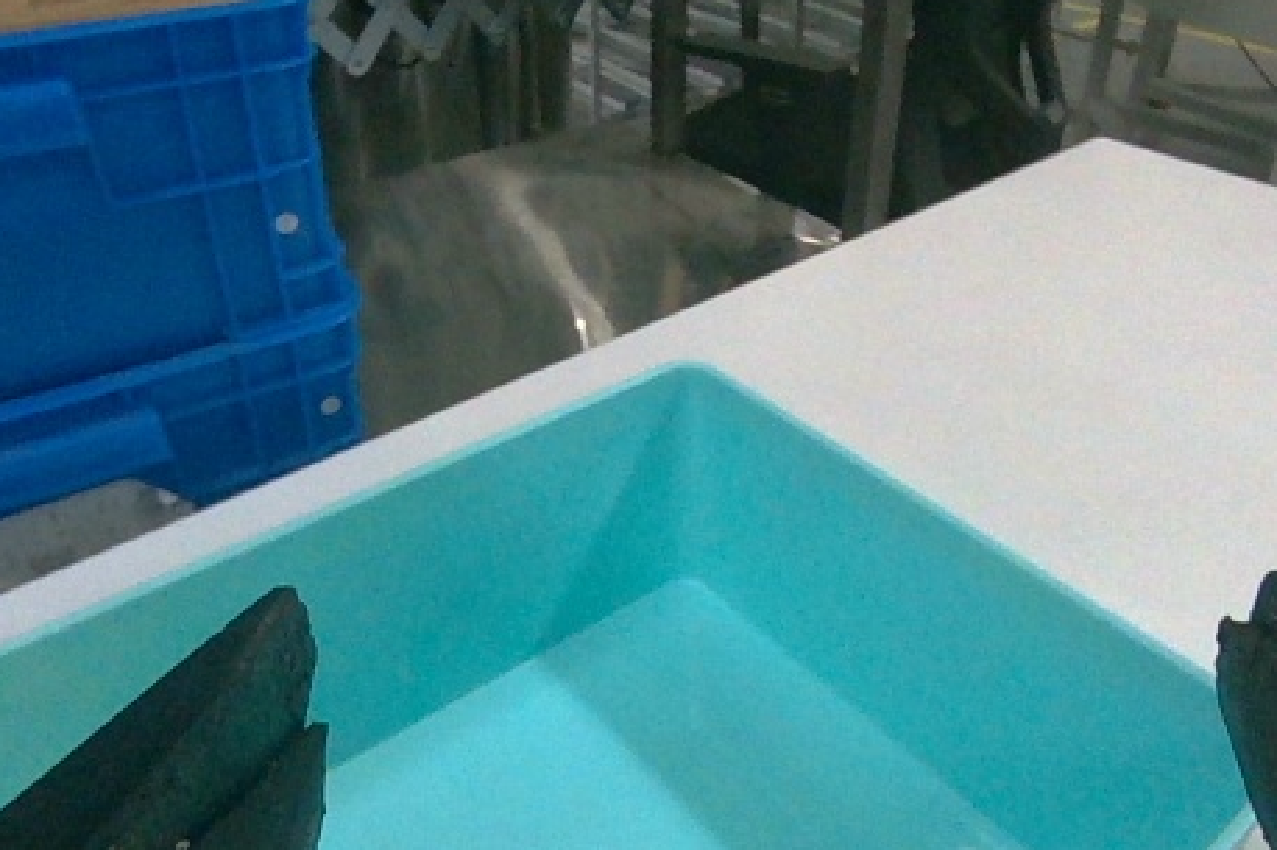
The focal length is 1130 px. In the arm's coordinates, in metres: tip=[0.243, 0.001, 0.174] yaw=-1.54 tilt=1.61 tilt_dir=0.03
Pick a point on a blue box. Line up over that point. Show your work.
Blue box: at (968, 572)
Going straight down, the gripper lands: below the image
Offset right in the image ~ 0.078 m
Offset up in the image ~ 0.190 m
Image right, in the arm's axes = (cos(yaw), sin(yaw)) = (cos(-1.54), sin(-1.54)) = (0.031, -1.000)
Image up, in the arm's axes = (-sin(yaw), cos(yaw)) = (1.000, 0.031)
Move = offset right * image right + offset up * image up = 0.078 * (0.031, -1.000) + 0.190 * (1.000, 0.031) = (0.192, -0.072) m
Goal = tip + move = (0.243, 0.001) + (0.192, -0.072) = (0.435, -0.071) m
Length of the move = sqrt(0.192**2 + (-0.072)**2) = 0.205 m
Lined up before moving (within 0.02 m)? 0.205 >= 0.02, so no
